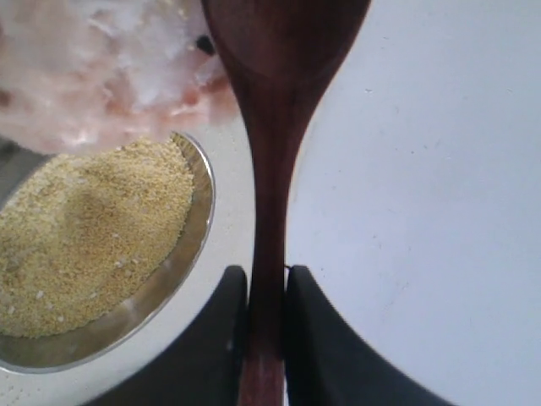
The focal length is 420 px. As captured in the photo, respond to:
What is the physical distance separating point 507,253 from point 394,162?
12.7 cm

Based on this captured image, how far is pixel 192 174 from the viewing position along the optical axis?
0.833 ft

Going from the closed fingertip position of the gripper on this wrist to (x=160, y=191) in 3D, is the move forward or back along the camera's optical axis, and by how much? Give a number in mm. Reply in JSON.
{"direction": "forward", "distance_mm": 128}

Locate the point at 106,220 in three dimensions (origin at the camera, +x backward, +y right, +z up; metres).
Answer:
(-0.240, -0.093, -0.020)

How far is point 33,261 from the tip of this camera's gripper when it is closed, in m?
0.14

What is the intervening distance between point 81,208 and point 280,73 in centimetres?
17.0

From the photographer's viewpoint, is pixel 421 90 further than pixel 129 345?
Yes

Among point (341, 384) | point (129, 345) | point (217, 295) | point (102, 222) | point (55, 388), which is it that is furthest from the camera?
point (129, 345)

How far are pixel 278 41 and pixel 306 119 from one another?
1.9 centimetres

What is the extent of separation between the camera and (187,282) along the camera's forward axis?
389 millimetres

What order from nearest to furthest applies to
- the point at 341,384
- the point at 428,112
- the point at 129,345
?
the point at 341,384 → the point at 129,345 → the point at 428,112

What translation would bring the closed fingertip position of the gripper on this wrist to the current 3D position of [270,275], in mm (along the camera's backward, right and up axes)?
(21, 1, 10)

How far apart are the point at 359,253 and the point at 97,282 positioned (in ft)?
0.94

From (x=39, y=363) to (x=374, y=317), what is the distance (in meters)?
0.34

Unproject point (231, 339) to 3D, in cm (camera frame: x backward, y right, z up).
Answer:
(-8.0, -0.7, -2.9)

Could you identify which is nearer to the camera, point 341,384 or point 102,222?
point 341,384

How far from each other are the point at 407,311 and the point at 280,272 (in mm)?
369

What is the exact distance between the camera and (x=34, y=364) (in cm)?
20.0

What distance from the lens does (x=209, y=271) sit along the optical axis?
412 millimetres

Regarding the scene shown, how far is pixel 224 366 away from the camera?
0.231ft

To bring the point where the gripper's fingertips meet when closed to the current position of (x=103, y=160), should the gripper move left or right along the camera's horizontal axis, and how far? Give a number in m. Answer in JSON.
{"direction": "left", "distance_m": 0.084}

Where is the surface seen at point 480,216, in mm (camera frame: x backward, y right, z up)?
(-377, 190, -28)

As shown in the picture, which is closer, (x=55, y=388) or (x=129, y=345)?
(x=55, y=388)

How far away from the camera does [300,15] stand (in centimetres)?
9.2

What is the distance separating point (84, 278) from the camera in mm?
234

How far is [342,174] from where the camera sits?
45.3 centimetres

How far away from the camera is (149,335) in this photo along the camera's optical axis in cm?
37.4
